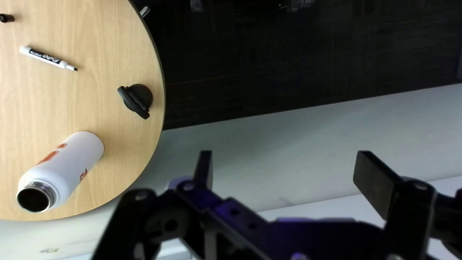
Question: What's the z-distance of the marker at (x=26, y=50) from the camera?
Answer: 593 mm, roughly.

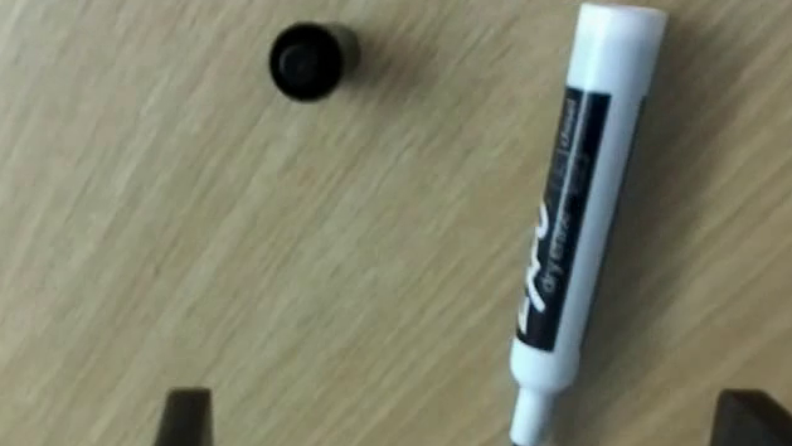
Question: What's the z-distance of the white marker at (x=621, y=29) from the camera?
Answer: 193 mm, roughly.

